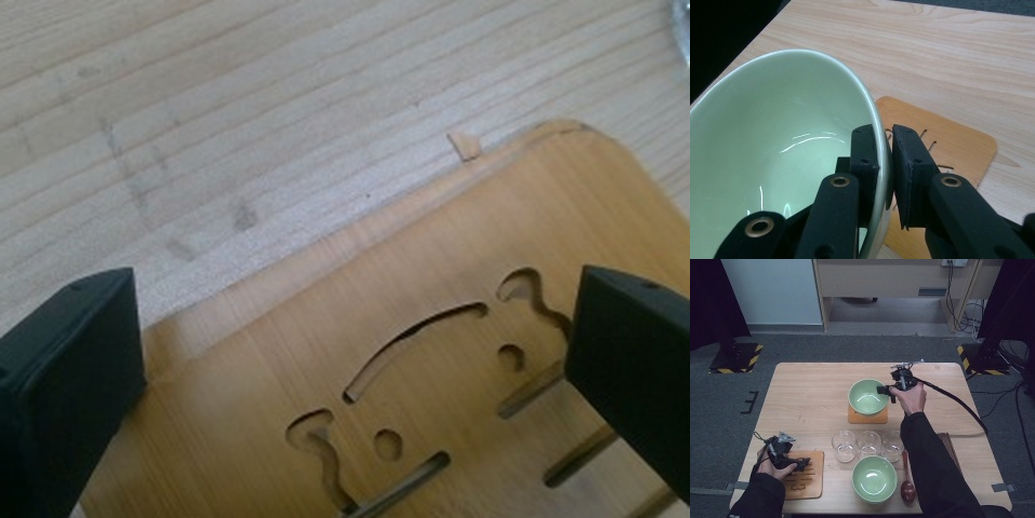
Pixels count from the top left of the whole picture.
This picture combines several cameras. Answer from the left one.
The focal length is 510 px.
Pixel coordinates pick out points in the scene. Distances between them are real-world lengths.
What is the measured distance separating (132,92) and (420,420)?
0.341 feet

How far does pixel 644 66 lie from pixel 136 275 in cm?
14.4

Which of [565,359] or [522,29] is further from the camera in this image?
[522,29]

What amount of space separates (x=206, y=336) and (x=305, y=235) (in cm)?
3.3

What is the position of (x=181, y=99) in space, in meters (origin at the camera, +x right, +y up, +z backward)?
(-0.042, 0.040, -0.126)

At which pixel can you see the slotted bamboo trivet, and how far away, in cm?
[461,369], 10.8 cm

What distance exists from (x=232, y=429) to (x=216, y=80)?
0.282 ft

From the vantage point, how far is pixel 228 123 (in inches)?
4.95

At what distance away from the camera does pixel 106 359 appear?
0.074 metres

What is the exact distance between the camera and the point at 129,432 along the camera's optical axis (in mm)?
92

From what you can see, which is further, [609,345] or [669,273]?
[669,273]

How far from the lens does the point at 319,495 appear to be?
96mm

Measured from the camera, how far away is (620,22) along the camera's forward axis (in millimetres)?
149

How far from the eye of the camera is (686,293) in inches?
4.61

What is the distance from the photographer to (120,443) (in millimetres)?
89

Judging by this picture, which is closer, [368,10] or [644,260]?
[644,260]

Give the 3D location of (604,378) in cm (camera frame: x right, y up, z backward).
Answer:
(4.2, -1.9, -8.6)

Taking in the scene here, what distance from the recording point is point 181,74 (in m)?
0.128
